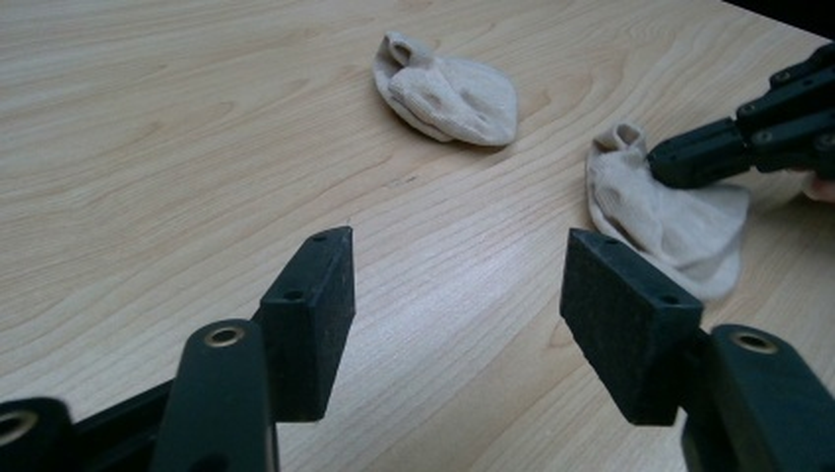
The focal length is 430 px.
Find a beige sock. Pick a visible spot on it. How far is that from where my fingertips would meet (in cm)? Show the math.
Where the fingertips would meet: at (454, 264), depth ≈ 11.4 cm
Beige sock: at (448, 93), depth ≈ 25.2 cm
Forward = object depth − fingertip depth = 25.2 − 11.4 = 13.8 cm
Right of the fingertips ≈ 0.8 cm
Down from the fingertips ≈ -9.2 cm
Distance = √(forward² + right² + down²) = √(13.8² + 0.8² + (-9.2)²) = 16.6 cm
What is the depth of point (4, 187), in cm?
19.8
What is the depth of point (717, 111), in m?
0.300
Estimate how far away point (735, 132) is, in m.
0.207
